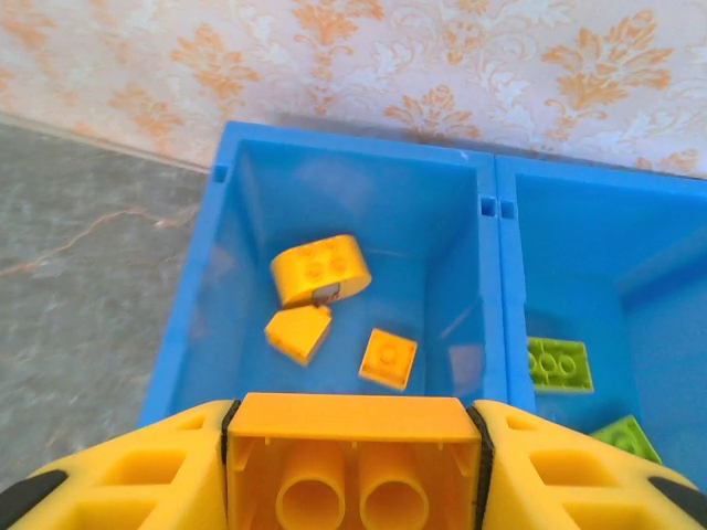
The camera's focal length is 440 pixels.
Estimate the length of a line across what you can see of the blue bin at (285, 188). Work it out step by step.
Real size ~ 15.2 cm
Opposite edges: (182, 274), (498, 257)
Size in the image = sqrt((498 - 182)**2 + (274 - 257)**2) = 316 px
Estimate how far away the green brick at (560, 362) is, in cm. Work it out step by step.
Real size ~ 3.3 cm
Opposite edges: (560, 340), (560, 391)
Size in the image = 391 - 340 = 51 px
Depth = focal length * real size / size in the image = 440 * 3.3 / 51 = 28.5 cm
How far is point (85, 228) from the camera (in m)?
0.330
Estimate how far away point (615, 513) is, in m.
0.056
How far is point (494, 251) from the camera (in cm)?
21.8
